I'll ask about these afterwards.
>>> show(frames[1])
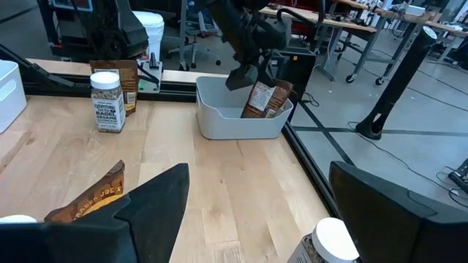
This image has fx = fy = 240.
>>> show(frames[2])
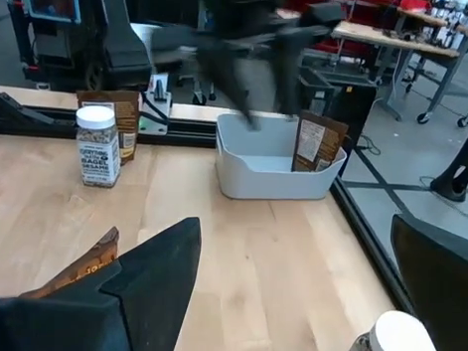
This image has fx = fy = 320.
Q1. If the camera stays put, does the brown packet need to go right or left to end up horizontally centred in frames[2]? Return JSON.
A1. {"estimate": "left"}

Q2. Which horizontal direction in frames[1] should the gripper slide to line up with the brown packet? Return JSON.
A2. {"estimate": "left"}

